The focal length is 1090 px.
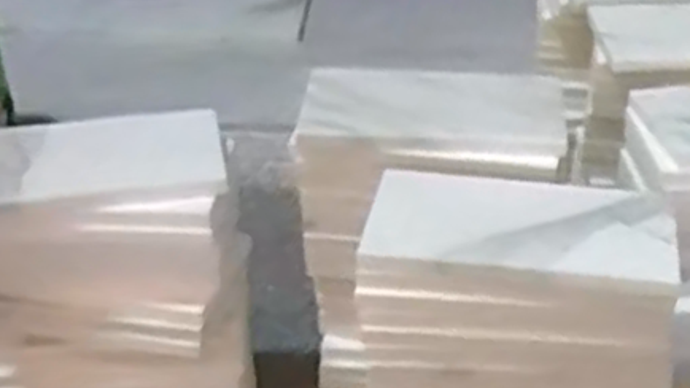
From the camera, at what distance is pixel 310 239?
2.126 feet

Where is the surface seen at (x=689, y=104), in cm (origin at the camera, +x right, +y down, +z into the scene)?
(20.3, -5.3, 62.5)

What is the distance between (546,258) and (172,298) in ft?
0.675

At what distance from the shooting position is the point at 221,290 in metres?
0.607

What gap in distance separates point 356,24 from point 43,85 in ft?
1.063

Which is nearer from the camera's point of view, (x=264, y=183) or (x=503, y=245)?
(x=503, y=245)

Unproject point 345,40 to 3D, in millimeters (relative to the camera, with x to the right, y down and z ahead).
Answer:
(2, -164, 1167)

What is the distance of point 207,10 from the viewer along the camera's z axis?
1263 mm

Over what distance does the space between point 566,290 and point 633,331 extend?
4.5 cm

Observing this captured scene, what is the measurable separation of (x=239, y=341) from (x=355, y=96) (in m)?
0.161

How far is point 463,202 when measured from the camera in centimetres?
56.6

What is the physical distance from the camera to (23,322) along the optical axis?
2.038 ft

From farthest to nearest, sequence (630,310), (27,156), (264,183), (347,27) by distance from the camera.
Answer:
(347,27)
(264,183)
(27,156)
(630,310)

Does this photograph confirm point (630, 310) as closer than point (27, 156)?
Yes

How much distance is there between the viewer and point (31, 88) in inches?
40.85

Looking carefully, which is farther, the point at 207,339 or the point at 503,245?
the point at 207,339

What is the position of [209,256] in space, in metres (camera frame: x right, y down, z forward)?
(-0.070, 0.033, 0.576)

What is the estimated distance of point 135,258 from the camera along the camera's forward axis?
57.6cm

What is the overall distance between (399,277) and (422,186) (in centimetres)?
7.8

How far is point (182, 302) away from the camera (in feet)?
1.935

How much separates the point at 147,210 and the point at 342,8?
2.114 ft

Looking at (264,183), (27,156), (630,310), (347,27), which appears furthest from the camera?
(347,27)

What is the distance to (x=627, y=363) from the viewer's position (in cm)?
53.0
